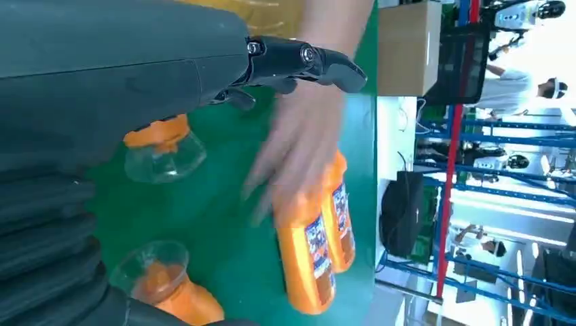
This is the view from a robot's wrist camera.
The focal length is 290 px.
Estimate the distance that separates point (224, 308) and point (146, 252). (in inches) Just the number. 5.9
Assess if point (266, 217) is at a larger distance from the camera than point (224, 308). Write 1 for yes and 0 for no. 1
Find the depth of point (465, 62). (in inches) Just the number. 76.1
